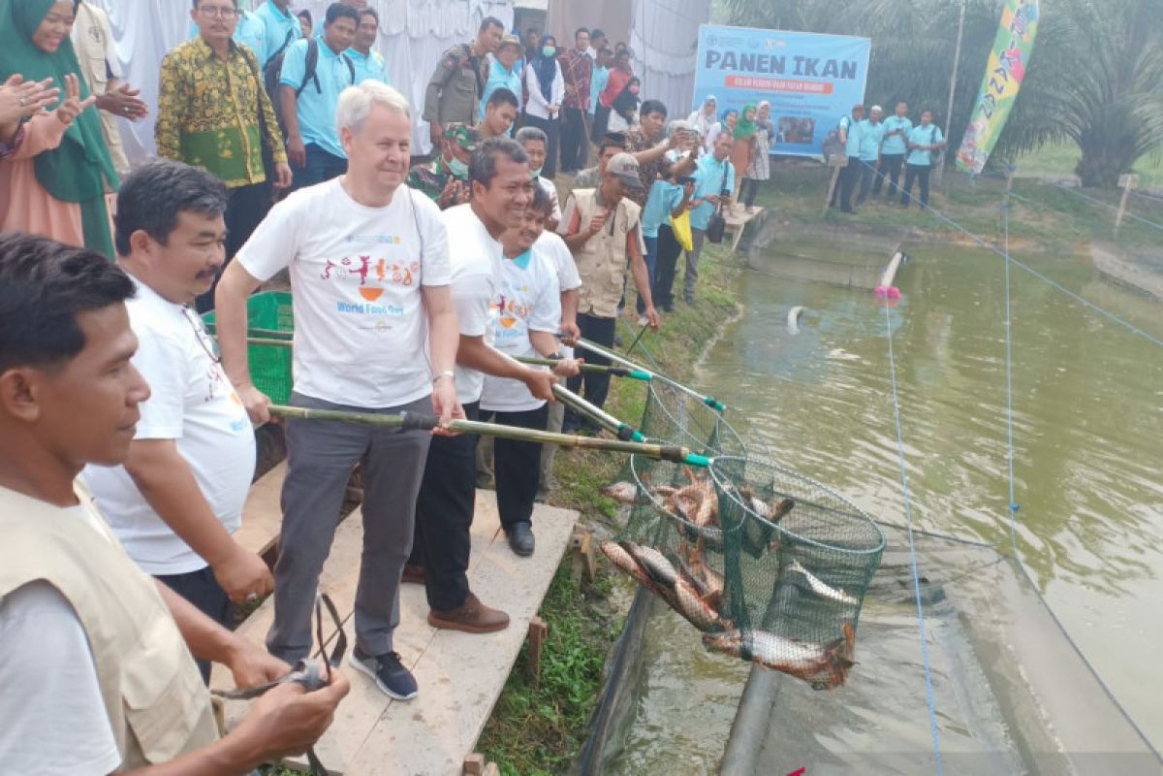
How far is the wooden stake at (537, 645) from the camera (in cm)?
406.6
